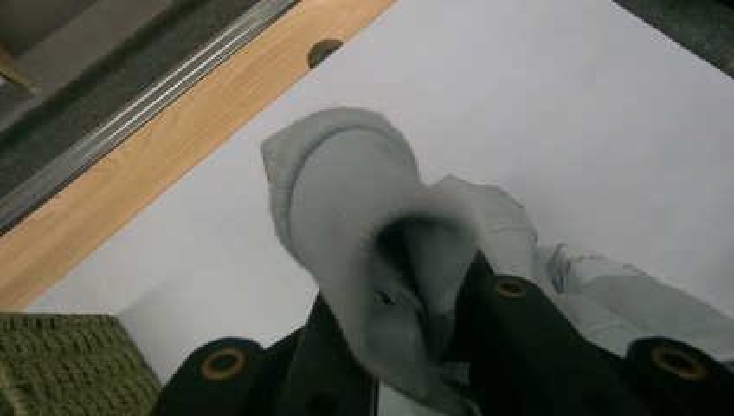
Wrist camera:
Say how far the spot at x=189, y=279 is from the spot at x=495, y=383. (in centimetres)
33.6 centimetres
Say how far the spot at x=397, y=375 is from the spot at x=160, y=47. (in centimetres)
137.0 centimetres
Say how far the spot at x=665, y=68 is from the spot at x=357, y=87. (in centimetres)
30.0 centimetres
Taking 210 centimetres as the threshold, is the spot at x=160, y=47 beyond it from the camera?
nope
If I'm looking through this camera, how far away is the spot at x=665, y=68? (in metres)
0.361 metres
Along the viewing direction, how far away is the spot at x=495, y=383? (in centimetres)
6.5 centimetres
